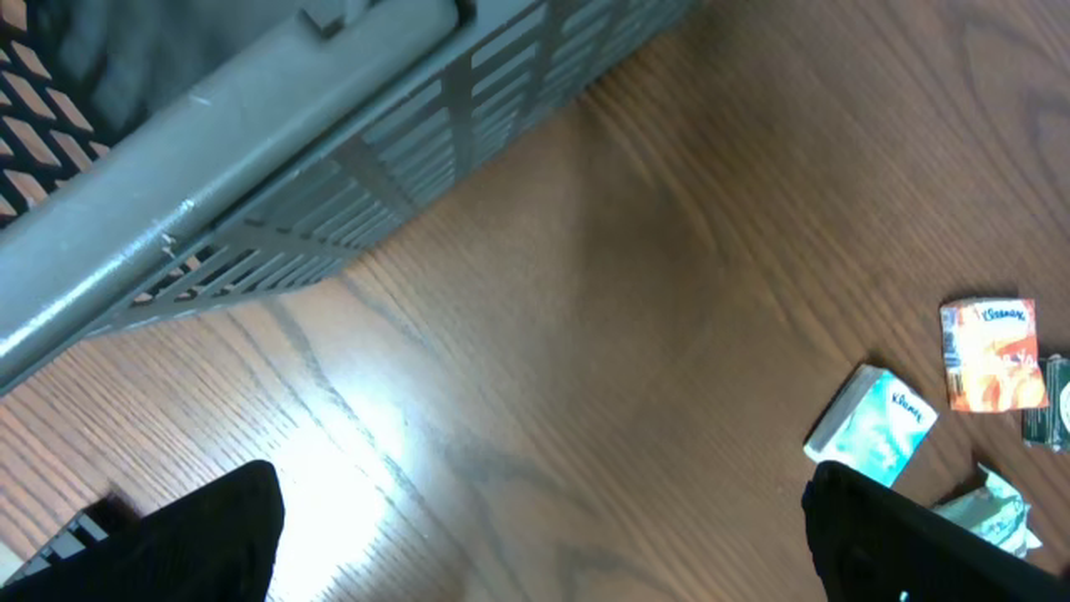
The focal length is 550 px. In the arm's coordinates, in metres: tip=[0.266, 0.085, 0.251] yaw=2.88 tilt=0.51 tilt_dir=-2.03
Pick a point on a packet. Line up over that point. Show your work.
Packet: at (990, 510)
Spot straight below the gripper: (492, 370)
Offset right in the image ≈ 0.330 m
Offset up in the image ≈ -0.089 m
Image right, in the arm's axes = (cos(yaw), sin(yaw)) = (cos(2.88), sin(2.88)) = (-0.966, 0.259)
Image up, in the arm's axes = (-sin(yaw), cos(yaw)) = (-0.259, -0.966)
Move = offset right × image right + offset up × image up = 0.330 × (-0.966, 0.259) + (-0.089) × (-0.259, -0.966) = (-0.296, 0.171) m
Target = tip + move = (0.266, 0.085) + (-0.296, 0.171) = (-0.030, 0.256) m
Length of the move = √((-0.296)² + 0.171²) = 0.342 m
Lined up to begin with (within 0.02 m)? 0.342 ≥ 0.02, so no
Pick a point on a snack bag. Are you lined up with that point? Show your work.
Snack bag: at (990, 325)
Spot straight below the gripper: (492, 370)
Offset right in the image ≈ 0.324 m
Offset up in the image ≈ 0.034 m
Image right, in the arm's axes = (cos(yaw), sin(yaw)) = (cos(2.88), sin(2.88)) = (-0.966, 0.259)
Image up, in the arm's axes = (-sin(yaw), cos(yaw)) = (-0.259, -0.966)
Move = offset right × image right + offset up × image up = 0.324 × (-0.966, 0.259) + 0.034 × (-0.259, -0.966) = (-0.322, 0.051) m
Target = tip + move = (0.266, 0.085) + (-0.322, 0.051) = (-0.056, 0.136) m
Length of the move = √((-0.322)² + 0.051²) = 0.326 m
Lined up (within 0.02 m)? 0.326 ≥ 0.02, so no
